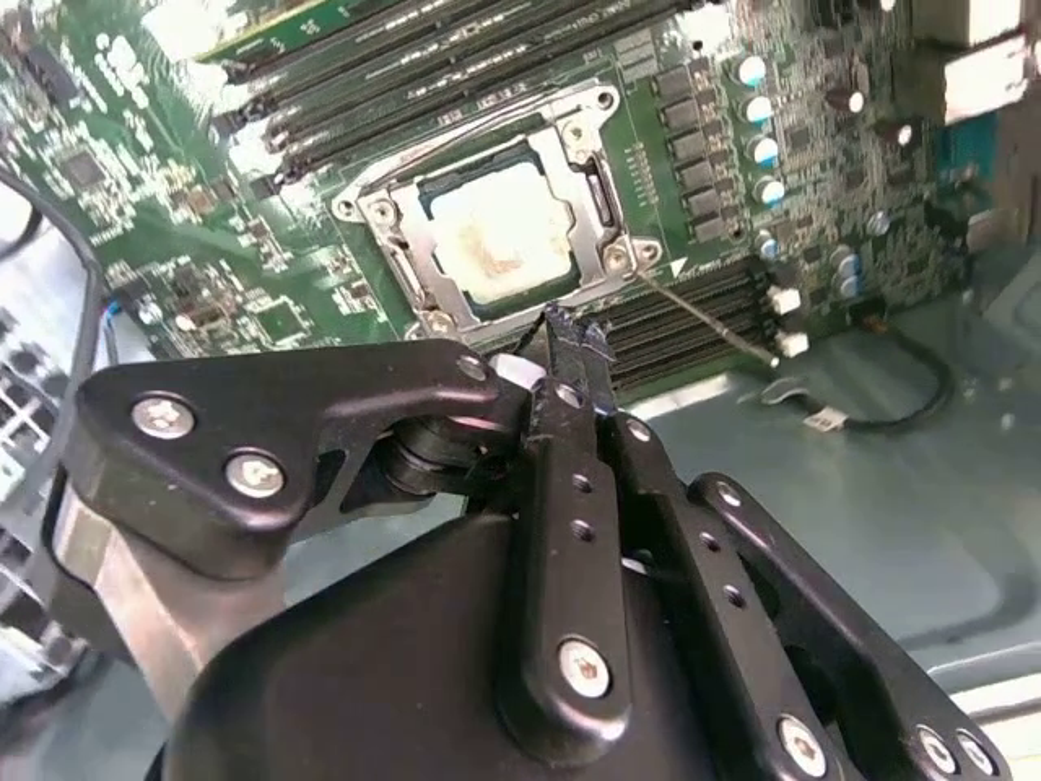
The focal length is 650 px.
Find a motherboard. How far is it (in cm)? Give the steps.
Pixel: (287, 174)
Edges: (51, 198), (984, 198)
Apparent size = 984 − 51 = 933 px
Physical size ≈ 31.7 cm
Distance = focal length × physical size ÷ apparent size = 650 × 31.7 ÷ 933 = 22.1 cm
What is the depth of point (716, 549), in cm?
9.3
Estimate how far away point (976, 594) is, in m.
0.17
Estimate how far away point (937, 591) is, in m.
0.17
